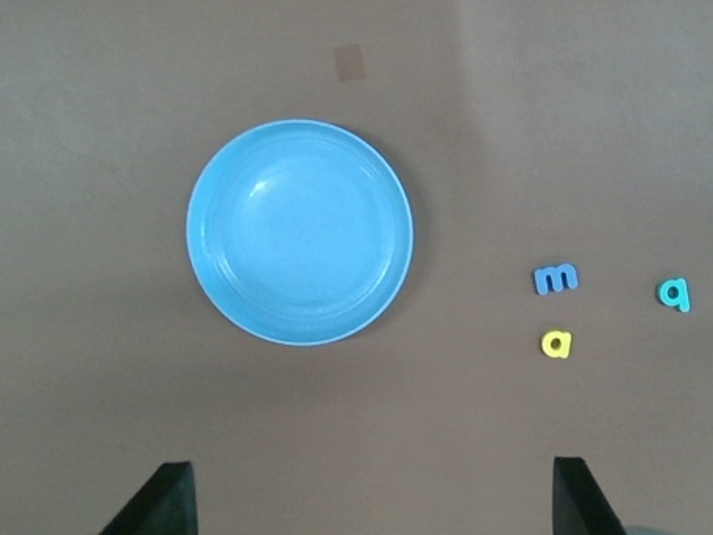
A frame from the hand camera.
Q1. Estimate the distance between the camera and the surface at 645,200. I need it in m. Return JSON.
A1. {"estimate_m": 0.51}

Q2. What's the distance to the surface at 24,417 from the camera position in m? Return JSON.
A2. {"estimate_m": 0.62}

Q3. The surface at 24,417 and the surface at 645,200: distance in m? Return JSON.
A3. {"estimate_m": 0.62}

